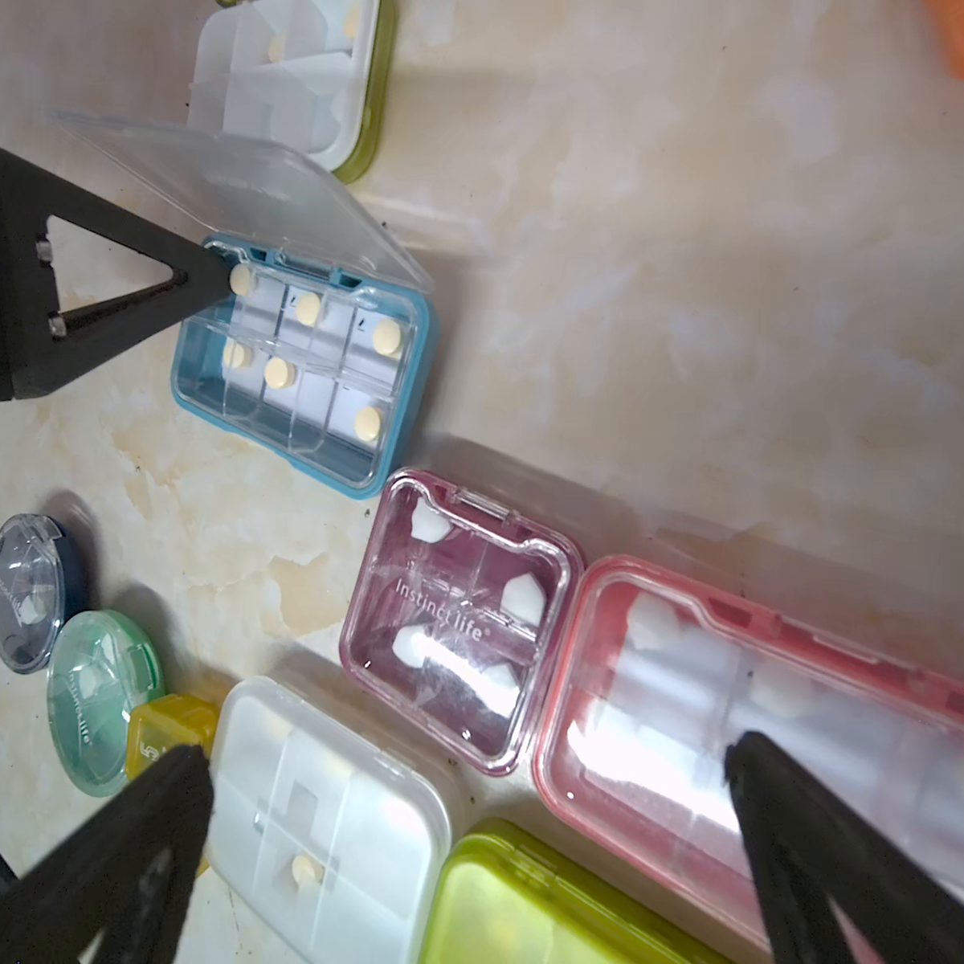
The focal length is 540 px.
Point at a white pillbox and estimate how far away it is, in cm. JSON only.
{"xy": [336, 802], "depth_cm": 17.8}
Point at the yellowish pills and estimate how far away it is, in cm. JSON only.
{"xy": [308, 308], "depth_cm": 19.8}
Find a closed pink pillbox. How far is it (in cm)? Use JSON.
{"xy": [884, 752], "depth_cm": 12.9}
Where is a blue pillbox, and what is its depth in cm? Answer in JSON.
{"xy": [300, 374], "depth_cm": 20.2}
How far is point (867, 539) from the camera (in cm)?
13.4
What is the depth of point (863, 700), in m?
0.13
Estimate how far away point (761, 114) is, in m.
0.15
